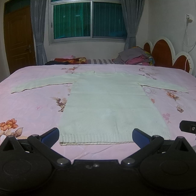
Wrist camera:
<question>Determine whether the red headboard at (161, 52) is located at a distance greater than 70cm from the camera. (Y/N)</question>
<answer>Y</answer>
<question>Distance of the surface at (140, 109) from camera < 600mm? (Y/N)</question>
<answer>Y</answer>
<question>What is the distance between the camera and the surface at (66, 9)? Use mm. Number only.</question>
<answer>1636</answer>
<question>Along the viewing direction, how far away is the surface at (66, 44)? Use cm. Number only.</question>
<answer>198.3</answer>
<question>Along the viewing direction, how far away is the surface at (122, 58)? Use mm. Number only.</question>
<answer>1840</answer>
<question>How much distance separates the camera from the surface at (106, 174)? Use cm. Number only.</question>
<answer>4.8</answer>
